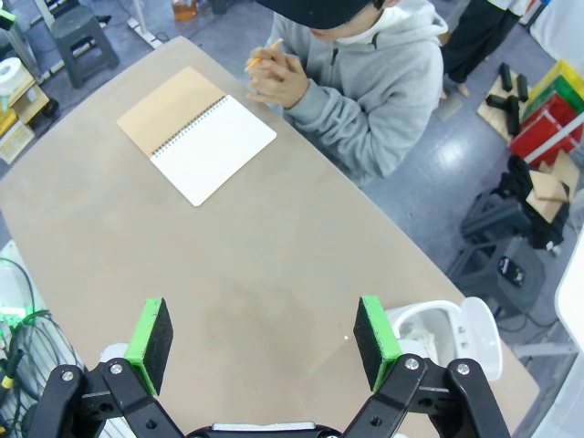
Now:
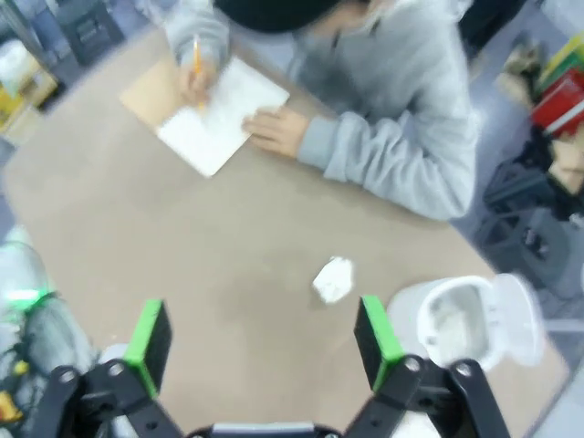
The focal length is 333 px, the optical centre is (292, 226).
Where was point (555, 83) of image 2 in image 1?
[533, 114]
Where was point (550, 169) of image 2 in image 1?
[527, 198]
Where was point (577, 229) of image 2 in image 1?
[554, 256]
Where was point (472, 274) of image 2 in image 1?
[442, 298]
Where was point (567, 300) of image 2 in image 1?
[545, 327]
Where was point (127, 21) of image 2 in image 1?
[121, 43]
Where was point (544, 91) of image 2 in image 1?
[522, 123]
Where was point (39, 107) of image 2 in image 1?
[30, 122]
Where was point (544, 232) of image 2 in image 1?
[520, 260]
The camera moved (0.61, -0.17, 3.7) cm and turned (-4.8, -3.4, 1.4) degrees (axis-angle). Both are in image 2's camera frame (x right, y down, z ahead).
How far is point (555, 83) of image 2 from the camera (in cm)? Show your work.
Match in image 1: (533, 114)
Lens distortion: too large to triangulate
Estimated depth ≈ 142.1 cm
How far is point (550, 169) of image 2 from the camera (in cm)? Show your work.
Match in image 1: (527, 198)
Lens distortion: too large to triangulate
Estimated depth ≈ 103.6 cm
